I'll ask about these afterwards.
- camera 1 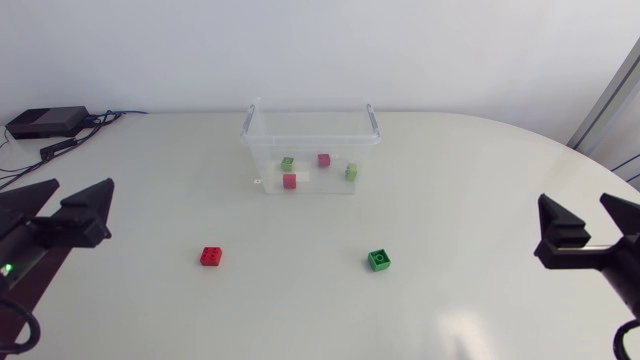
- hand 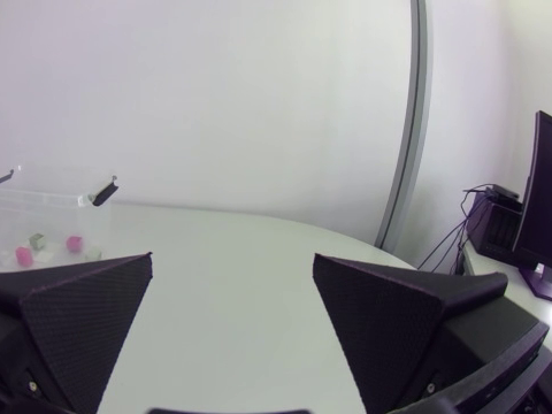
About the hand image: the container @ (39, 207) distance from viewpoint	11 in
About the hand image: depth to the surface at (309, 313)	17 in
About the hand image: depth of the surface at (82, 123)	24 in
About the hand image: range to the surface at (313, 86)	30 in
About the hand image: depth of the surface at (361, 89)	32 in
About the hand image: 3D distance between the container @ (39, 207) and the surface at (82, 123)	20 in
